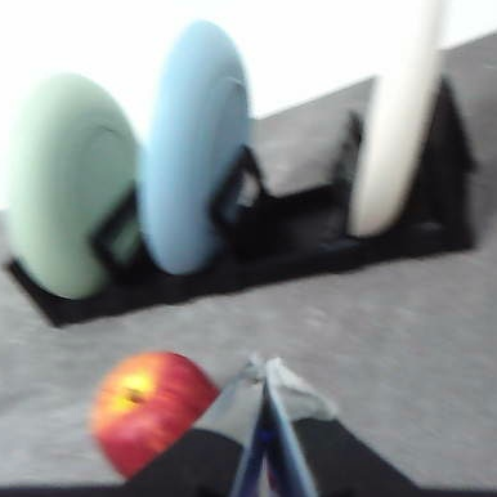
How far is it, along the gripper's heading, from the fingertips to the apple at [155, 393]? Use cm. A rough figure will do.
approximately 14 cm
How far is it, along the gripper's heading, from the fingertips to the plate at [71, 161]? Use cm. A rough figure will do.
approximately 35 cm
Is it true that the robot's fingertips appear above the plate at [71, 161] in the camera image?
no
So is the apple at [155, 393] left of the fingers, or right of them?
left
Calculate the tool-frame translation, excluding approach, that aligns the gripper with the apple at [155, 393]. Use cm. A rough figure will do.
6 cm left; 10 cm down
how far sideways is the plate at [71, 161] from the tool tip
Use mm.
157 mm left
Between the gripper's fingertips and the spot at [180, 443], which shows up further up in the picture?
the gripper's fingertips
